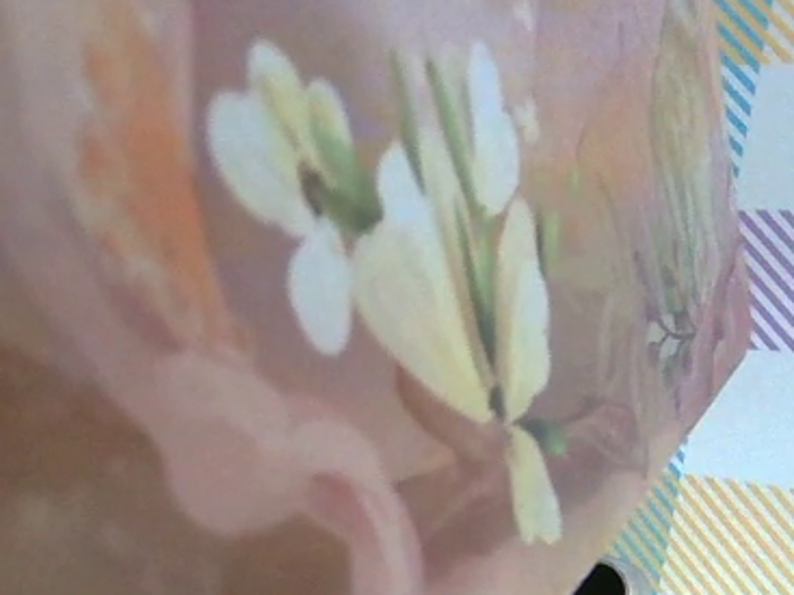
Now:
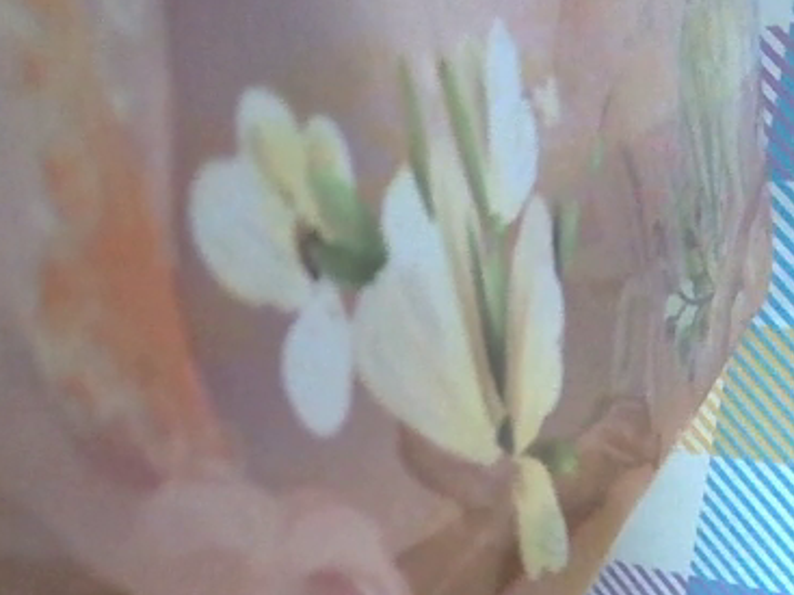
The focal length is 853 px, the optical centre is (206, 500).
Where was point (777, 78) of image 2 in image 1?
hidden
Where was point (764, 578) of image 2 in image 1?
out of view
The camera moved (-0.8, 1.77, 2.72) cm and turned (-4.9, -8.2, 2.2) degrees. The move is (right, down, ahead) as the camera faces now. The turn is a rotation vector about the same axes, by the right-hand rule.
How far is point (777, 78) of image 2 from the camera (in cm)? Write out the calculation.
In image 1: hidden, so can't triangulate
Depth by eye: about 50.8 cm
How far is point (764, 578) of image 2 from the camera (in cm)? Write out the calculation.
In image 1: out of view, so can't triangulate
Depth by eye: about 57.6 cm
